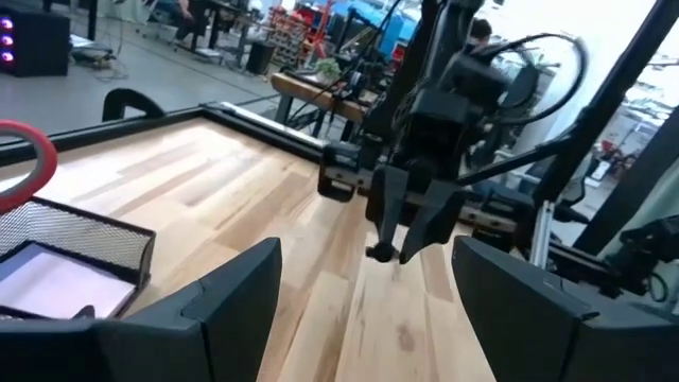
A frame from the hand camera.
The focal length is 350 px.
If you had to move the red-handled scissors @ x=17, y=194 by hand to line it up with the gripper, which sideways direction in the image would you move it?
Right
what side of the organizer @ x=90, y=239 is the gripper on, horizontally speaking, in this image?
Right
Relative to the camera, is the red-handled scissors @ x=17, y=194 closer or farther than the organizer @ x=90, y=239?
Closer
